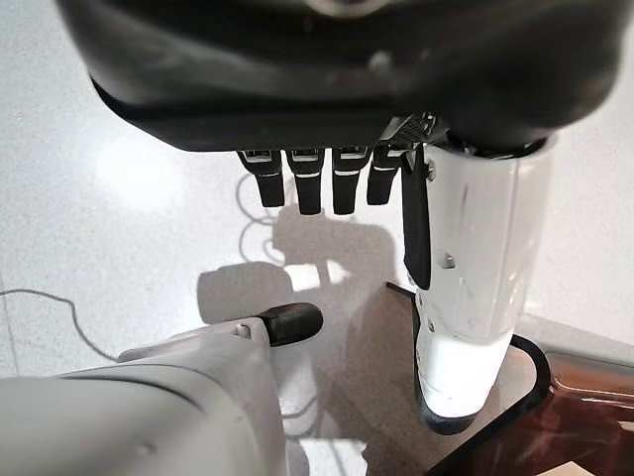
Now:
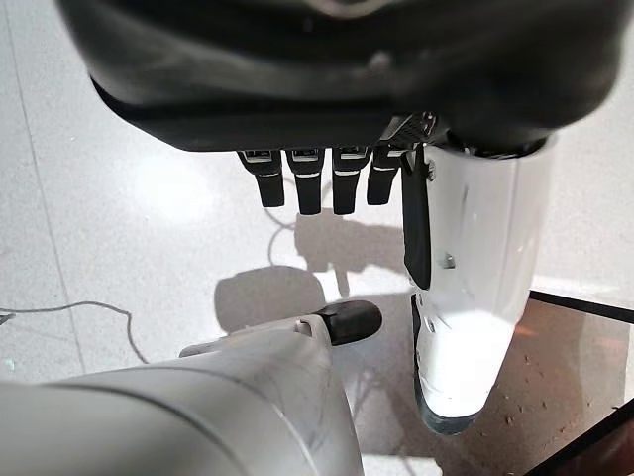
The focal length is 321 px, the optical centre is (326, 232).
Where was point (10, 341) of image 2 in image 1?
out of view
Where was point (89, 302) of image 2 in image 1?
[25, 290]
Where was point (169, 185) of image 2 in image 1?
[120, 176]
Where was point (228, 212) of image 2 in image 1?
[179, 208]
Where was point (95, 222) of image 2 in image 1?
[37, 208]
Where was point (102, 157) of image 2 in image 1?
[50, 141]
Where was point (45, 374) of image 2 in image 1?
out of view
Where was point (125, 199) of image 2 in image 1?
[71, 187]
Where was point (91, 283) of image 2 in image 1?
[28, 270]
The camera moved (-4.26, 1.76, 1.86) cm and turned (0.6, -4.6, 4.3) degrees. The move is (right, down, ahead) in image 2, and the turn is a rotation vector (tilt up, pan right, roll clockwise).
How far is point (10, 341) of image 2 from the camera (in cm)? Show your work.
Same point in image 1: out of view, so can't triangulate
Estimated depth ≈ 53.0 cm
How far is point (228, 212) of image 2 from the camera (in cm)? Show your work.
Same point in image 1: (179, 208)
Lens distortion: small
Corrected for the turn = (179, 208) rotated by (-0.6, 4.6, -4.3) degrees = (208, 222)
Parallax in x = 208 - 228 = -20 px
Pixels from centre = 208 - 326 = -118 px
Depth = (focal length × move right - pixels from centre × move ahead) / parallax = (321 × (-4.26) - (-118) × 1.86) / (-20) = (-1367.46 - (-219.48)) / (-20) = -1147.98 / (-20) = 57.4 cm
